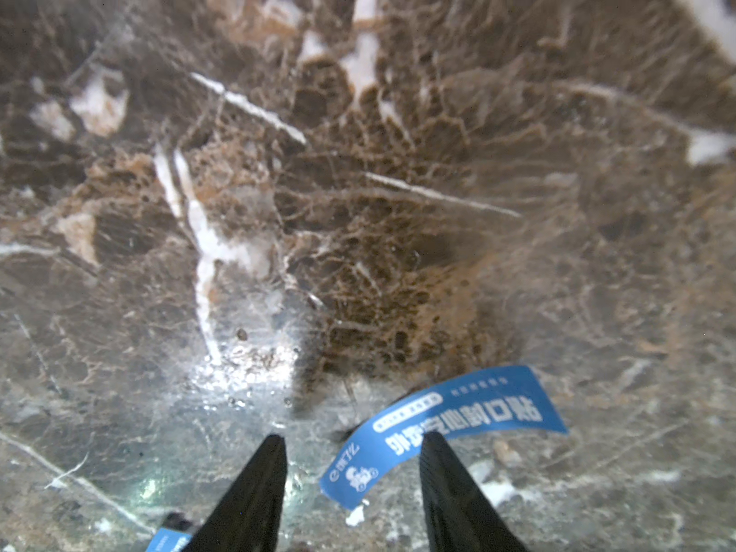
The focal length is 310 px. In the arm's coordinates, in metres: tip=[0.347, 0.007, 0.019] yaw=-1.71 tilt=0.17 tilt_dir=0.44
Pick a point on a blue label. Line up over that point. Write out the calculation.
Blue label: at (497, 399)
Where the gripper would land: (356, 428)
Gap right in the image ≈ 0.039 m
Gap up in the image ≈ 0.022 m
Image right, in the arm's axes = (cos(yaw), sin(yaw)) = (cos(-1.71), sin(-1.71)) = (-0.139, -0.990)
Image up, in the arm's axes = (-sin(yaw), cos(yaw)) = (0.990, -0.139)
Move = gap right × image right + gap up × image up = 0.039 × (-0.139, -0.990) + 0.022 × (0.990, -0.139) = (0.016, -0.042) m
Target = tip + move = (0.347, 0.007) + (0.016, -0.042) = (0.363, -0.035) m
Distance to move = √(0.016² + (-0.042)²) = 0.045 m
Lined up before moving (within 0.02 m)? 0.045 ≥ 0.02, so no
